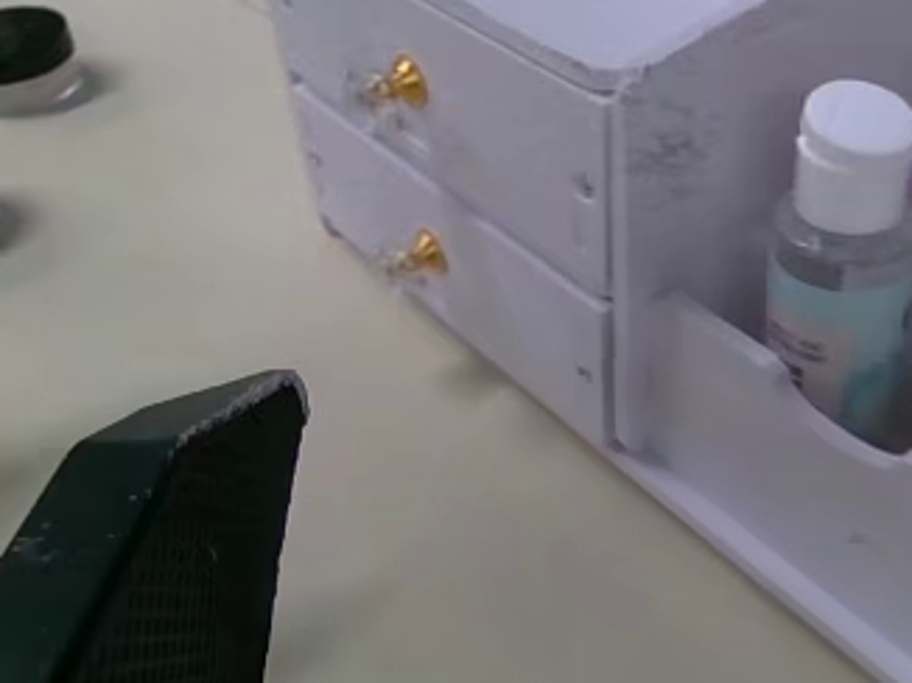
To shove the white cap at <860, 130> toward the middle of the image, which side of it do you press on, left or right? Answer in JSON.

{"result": "right"}

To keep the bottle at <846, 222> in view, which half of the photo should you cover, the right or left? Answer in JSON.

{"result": "left"}

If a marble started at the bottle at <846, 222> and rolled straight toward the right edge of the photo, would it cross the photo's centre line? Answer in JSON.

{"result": "no"}

